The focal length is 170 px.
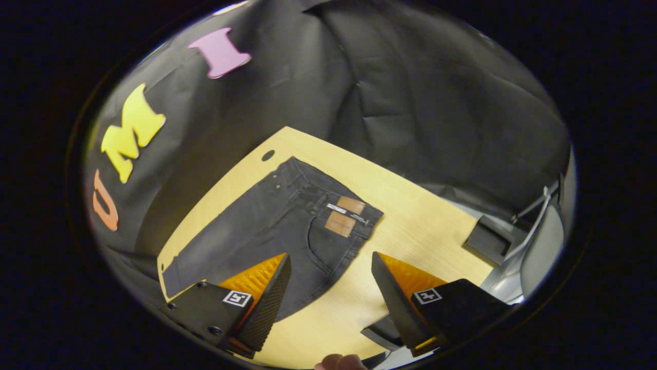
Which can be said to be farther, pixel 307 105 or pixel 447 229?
pixel 307 105

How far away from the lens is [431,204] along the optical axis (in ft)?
0.70

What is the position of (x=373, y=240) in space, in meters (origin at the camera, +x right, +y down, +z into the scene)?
(0.061, 0.081, 0.215)

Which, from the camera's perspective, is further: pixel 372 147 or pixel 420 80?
pixel 372 147

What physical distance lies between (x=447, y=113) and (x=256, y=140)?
0.76 metres

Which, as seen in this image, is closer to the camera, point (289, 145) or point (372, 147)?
point (289, 145)

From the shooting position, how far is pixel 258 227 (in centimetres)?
29.8

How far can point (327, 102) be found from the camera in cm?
64.6

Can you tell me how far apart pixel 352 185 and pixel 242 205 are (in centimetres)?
28.3

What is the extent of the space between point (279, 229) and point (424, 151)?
2.312ft

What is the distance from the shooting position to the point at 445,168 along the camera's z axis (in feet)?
2.08

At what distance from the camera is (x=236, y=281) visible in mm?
80

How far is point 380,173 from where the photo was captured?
0.29 metres

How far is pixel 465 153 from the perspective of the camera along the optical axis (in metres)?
0.49

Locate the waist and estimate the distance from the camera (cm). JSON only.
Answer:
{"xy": [333, 198], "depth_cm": 26.0}

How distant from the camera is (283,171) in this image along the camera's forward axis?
0.40 metres

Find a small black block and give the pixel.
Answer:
[485,239]

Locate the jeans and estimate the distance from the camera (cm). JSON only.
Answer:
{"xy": [267, 226], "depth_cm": 28.7}

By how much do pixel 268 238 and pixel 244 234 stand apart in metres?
0.08

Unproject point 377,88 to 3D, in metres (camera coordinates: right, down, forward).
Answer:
(0.202, -0.485, 0.559)
